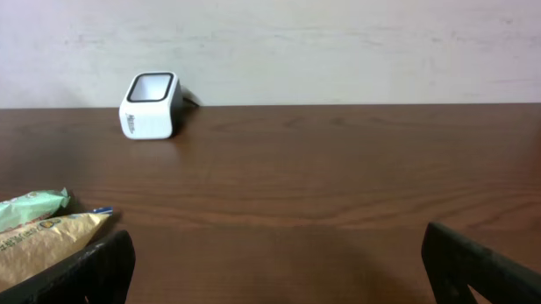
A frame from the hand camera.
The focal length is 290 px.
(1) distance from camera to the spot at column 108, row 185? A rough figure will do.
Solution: 0.39 m
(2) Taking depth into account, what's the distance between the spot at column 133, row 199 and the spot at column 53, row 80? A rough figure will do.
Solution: 0.43 m
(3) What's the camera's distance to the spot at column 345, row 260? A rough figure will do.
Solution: 0.28 m
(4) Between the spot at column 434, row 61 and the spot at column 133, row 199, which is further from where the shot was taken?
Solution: The spot at column 434, row 61
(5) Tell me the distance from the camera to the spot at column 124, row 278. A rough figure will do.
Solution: 0.09 m
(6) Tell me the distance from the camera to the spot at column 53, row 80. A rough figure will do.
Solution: 0.61 m
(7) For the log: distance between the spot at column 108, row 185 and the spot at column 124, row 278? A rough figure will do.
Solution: 0.35 m
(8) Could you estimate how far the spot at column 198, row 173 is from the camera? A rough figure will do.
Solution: 0.41 m
